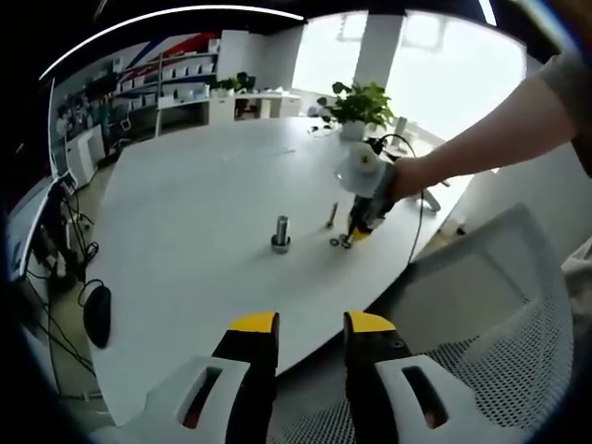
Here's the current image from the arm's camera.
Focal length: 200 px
Seen from the camera, point (227, 303) lies at a depth of 0.263 m.
The distance from point (206, 187) to the stud at (282, 231) is 0.286 m.
Of point (206, 187) and the stud at (282, 231), the one sitting further away is point (206, 187).
The distance between the lens and the potted plant at (356, 105) is 0.837 m.
